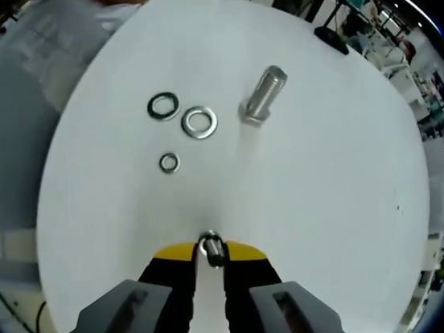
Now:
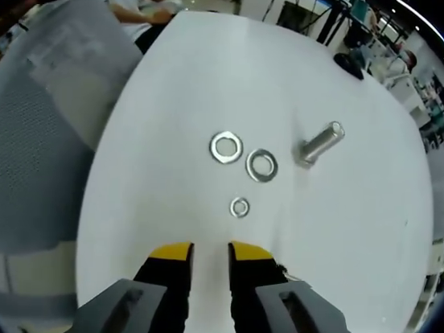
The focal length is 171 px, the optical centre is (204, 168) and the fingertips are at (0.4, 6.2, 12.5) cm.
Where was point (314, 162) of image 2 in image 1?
[265, 120]
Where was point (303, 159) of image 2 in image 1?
[250, 116]
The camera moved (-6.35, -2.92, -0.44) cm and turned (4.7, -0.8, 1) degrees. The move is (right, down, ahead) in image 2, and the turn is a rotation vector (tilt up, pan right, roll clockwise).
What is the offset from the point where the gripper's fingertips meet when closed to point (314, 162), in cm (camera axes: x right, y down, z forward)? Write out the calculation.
In image 1: (265, 120)
Lens distortion: too large to triangulate
Depth by eye ≈ 16.4 cm
Right of the camera ≈ 12.5 cm
Down from the camera ≈ -0.7 cm
From the fingertips = (right, down, depth) - fingertips = (12.5, -0.7, 16.4) - (0.4, 6.2, 12.5) = (12.1, -6.9, 3.9) cm
Between the fingers? no
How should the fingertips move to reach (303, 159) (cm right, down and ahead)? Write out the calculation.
In image 1: (250, 116)
Lens distortion: too large to triangulate
Depth by eye ≈ 16.5 cm
Right of the camera ≈ 10.9 cm
Down from the camera ≈ -1.0 cm
From the fingertips = (right, down, depth) - fingertips = (10.9, -1.0, 16.5) - (0.4, 6.2, 12.5) = (10.5, -7.2, 4.0) cm
Between the fingers? no
